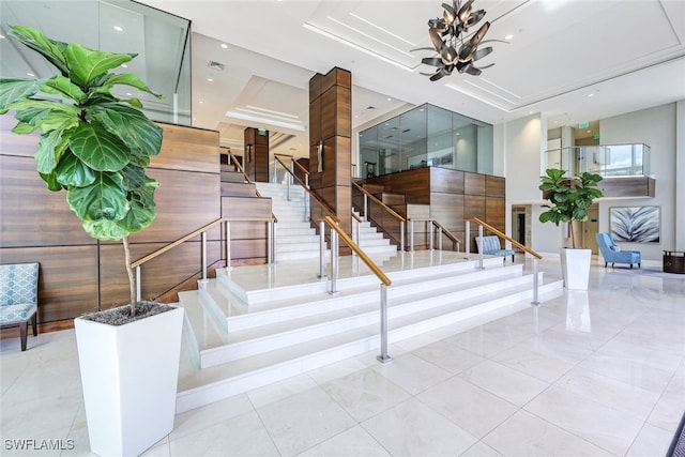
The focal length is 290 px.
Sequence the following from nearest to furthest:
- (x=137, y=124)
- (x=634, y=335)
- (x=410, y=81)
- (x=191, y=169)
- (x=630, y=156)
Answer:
(x=137, y=124) → (x=634, y=335) → (x=191, y=169) → (x=410, y=81) → (x=630, y=156)

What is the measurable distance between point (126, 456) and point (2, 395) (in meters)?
1.63

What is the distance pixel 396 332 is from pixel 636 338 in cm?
292

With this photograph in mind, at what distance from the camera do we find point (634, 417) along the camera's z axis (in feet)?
6.87

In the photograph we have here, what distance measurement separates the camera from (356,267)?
16.7ft

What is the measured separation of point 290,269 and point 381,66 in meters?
5.07

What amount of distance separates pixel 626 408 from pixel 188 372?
3.48m

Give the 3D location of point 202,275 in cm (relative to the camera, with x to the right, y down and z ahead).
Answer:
(-227, 77, 471)

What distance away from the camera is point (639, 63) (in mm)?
6762

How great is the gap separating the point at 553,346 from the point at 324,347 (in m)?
2.60

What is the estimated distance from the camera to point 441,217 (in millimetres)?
8789

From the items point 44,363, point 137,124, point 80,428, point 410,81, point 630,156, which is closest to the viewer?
point 137,124

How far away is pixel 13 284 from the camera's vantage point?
11.1 ft

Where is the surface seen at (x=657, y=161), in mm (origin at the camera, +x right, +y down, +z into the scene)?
(10433, -2232, 9586)

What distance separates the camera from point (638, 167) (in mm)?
9516

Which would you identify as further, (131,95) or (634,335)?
(131,95)

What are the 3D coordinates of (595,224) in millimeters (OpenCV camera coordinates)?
(11601, -196, 13273)

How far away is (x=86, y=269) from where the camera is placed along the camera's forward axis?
3.87 meters

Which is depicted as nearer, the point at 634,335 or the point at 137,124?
the point at 137,124

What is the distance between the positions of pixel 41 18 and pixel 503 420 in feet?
23.5

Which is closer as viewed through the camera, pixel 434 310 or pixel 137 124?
pixel 137 124

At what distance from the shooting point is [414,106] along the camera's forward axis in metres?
9.27

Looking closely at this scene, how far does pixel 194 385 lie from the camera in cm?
225
